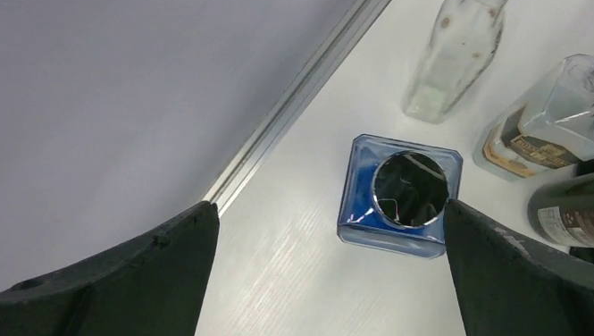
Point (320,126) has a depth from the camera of 497 mm.
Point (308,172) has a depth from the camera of 490 mm.
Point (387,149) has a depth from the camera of 202 mm.
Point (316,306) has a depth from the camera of 462 mm.
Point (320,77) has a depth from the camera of 516 mm.
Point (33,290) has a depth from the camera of 76 mm.
